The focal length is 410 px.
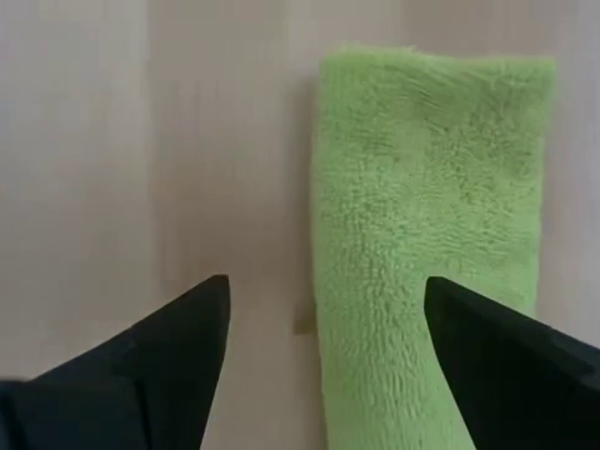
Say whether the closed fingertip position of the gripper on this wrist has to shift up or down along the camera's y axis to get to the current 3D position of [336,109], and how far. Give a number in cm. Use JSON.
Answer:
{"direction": "up", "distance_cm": 5.8}

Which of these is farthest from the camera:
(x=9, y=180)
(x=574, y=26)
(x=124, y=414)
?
(x=574, y=26)

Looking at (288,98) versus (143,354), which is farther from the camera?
(288,98)

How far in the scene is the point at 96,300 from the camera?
0.135 m

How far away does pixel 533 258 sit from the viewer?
0.167 metres

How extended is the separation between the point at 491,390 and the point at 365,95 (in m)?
0.100

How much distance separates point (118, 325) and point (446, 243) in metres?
0.122

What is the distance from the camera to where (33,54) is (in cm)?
12.4

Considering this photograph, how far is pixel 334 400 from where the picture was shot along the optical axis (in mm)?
154

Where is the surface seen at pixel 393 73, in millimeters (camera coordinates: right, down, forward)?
(32, -53, 141)

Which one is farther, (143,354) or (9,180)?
(9,180)

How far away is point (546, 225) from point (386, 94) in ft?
0.341

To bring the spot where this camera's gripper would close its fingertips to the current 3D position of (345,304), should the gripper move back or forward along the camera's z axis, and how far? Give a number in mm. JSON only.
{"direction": "forward", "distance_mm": 38}

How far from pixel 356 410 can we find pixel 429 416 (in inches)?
1.14

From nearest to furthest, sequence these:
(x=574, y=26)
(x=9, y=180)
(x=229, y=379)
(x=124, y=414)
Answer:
(x=124, y=414) < (x=9, y=180) < (x=229, y=379) < (x=574, y=26)

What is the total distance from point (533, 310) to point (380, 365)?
0.073 metres

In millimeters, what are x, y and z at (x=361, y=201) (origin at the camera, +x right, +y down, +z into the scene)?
(22, -8, 145)

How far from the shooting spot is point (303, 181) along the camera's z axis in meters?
0.152

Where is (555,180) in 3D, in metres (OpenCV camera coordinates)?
(0.117, -0.020, 0.185)

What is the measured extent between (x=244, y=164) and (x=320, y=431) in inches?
4.31

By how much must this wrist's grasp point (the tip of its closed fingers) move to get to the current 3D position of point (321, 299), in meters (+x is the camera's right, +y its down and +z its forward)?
(-0.002, 0.008, 0.038)

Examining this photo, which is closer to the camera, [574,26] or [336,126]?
[336,126]

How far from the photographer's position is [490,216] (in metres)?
0.158

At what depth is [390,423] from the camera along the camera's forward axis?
0.154 m

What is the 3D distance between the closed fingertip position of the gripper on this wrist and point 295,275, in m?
0.046

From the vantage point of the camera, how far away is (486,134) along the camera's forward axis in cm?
15.3

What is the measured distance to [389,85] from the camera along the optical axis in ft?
0.465
